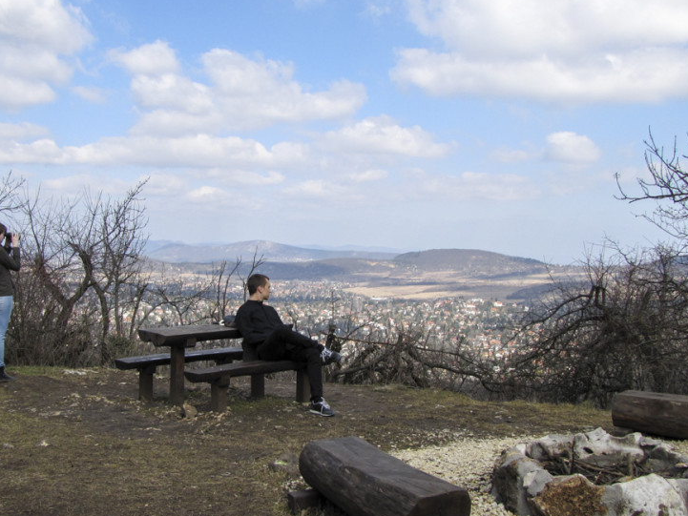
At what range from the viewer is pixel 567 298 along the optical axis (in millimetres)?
9737

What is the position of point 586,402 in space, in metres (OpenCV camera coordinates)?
(3.51, 2.11, 9.65)

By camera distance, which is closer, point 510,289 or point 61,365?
point 61,365

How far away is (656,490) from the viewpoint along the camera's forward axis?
138 inches

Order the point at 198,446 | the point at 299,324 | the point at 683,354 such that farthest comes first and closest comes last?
1. the point at 299,324
2. the point at 683,354
3. the point at 198,446

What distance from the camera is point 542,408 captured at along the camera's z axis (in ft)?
24.3

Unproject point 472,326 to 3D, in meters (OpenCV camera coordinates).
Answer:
(2.06, 1.12, 10.59)

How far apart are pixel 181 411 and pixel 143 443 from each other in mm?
1062

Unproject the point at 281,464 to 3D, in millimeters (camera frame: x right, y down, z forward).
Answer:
(-445, 1488, 4559)

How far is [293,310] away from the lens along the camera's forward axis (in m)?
11.7

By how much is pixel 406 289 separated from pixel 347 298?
34.6ft

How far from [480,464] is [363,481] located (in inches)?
71.0

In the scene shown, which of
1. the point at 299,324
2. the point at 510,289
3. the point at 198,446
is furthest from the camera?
the point at 510,289

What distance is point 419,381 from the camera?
9741 mm

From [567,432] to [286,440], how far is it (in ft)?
8.74

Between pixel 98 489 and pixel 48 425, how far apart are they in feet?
6.27

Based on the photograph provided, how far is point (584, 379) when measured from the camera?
31.4 feet

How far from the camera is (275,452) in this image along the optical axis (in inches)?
199

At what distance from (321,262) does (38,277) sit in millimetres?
19294

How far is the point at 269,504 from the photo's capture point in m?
3.86

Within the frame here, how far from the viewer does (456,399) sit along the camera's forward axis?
25.8ft

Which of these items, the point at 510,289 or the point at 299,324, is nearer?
the point at 299,324

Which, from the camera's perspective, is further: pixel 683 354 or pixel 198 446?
pixel 683 354
